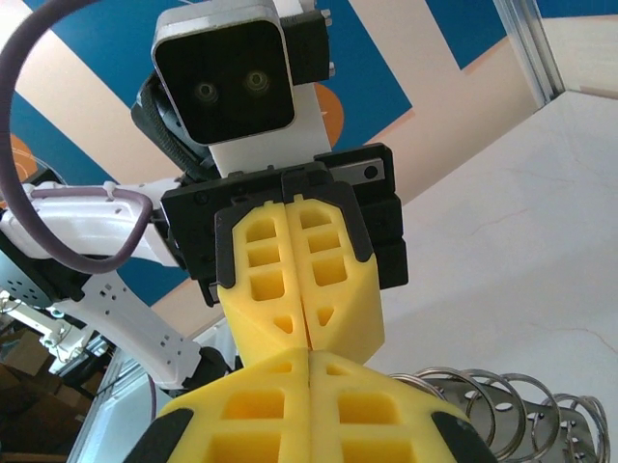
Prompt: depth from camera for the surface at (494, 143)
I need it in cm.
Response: 71.2 centimetres from the camera.

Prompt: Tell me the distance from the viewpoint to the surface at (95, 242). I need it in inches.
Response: I'd say 12.9 inches.

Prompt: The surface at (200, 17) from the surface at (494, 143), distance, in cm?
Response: Straight line: 71.3 centimetres.

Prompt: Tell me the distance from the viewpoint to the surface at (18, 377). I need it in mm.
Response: About 2433 millimetres from the camera.

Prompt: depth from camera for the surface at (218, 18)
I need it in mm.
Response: 120 millimetres or so.

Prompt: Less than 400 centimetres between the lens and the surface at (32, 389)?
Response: yes

